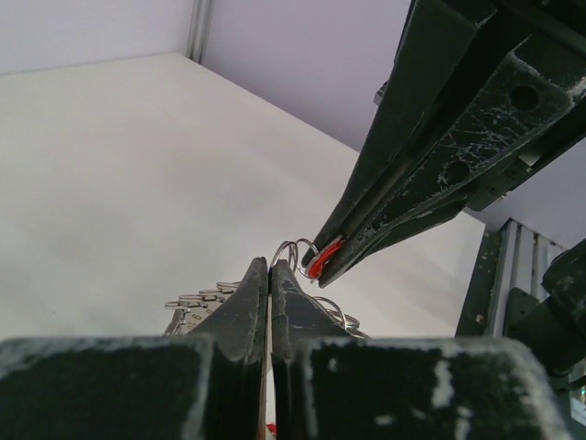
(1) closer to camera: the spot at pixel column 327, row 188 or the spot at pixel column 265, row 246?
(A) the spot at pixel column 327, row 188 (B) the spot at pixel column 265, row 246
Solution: (B)
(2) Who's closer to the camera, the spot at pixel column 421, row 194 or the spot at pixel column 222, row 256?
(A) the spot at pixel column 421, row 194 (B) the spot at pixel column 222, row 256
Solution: (A)
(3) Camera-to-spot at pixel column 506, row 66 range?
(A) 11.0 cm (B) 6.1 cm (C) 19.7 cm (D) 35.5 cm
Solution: (A)
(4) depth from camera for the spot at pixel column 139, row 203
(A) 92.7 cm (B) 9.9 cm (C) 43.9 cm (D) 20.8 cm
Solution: (C)
